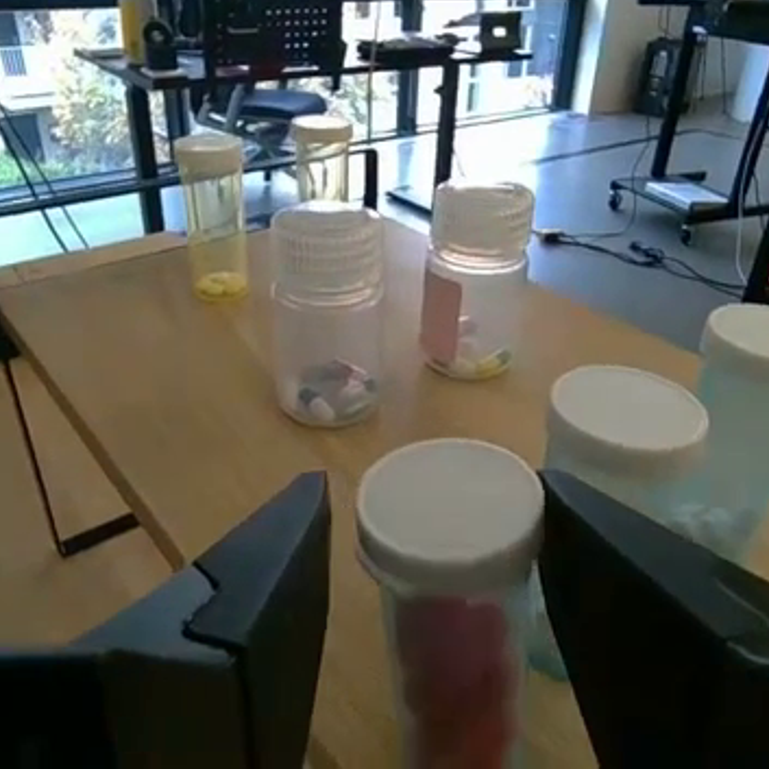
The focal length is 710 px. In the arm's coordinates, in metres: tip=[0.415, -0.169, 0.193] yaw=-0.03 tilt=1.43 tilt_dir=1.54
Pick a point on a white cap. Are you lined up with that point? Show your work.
White cap: pixel (452, 497)
Spot straight below the gripper: (443, 496)
Offset right in the image ≈ -0.001 m
Offset up in the image ≈ -0.009 m
Image right, in the arm's axes = (cos(yaw), sin(yaw)) = (cos(-0.03), sin(-0.03)) = (1.000, -0.030)
Image up, in the arm's axes = (-sin(yaw), cos(yaw)) = (0.030, 1.000)
Move = offset right × image right + offset up × image up = -0.001 × (1.000, -0.030) + (-0.009) × (0.030, 1.000) = (-0.001, -0.009) m
Target = tip + move = (0.415, -0.169) + (-0.001, -0.009) = (0.414, -0.178) m
Distance to move = √((-0.001)² + (-0.009)²) = 0.009 m
Lined up (within 0.02 m)? 0.009 < 0.02, so yes
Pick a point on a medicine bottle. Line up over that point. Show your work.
Medicine bottle: pixel (480, 232)
Spot straight below the gripper: (443, 496)
Offset right in the image ≈ 0.021 m
Offset up in the image ≈ 0.129 m
Image right, in the arm's axes = (cos(yaw), sin(yaw)) = (cos(-0.03), sin(-0.03)) = (1.000, -0.030)
Image up, in the arm's axes = (-sin(yaw), cos(yaw)) = (0.030, 1.000)
Move = offset right × image right + offset up × image up = 0.021 × (1.000, -0.030) + 0.129 × (0.030, 1.000) = (0.025, 0.128) m
Target = tip + move = (0.415, -0.169) + (0.025, 0.128) = (0.440, -0.041) m
Distance to move = √(0.025² + 0.128²) = 0.130 m
Already lined up (within 0.02 m)? 0.130 ≥ 0.02, so no
